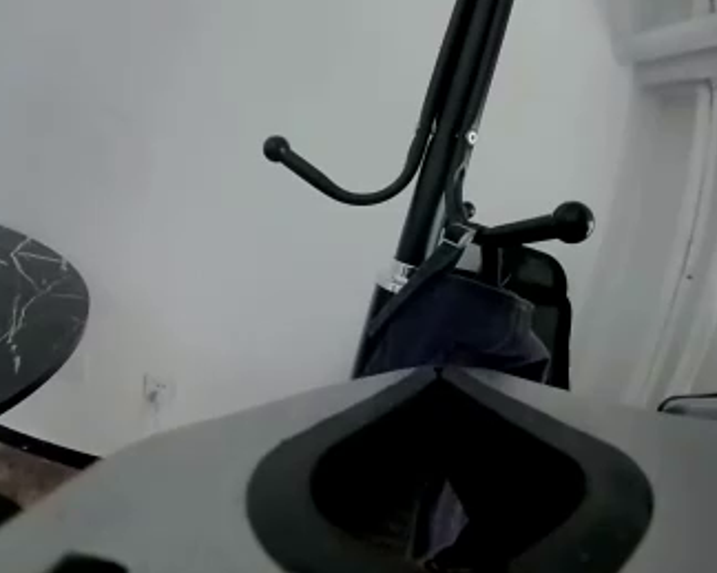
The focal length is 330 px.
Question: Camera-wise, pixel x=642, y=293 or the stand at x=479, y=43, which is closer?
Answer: the stand at x=479, y=43

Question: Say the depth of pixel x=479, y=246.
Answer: ~19.3 cm

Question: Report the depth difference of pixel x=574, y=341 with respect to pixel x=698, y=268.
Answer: ~42.5 cm

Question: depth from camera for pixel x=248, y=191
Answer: ~78.9 cm

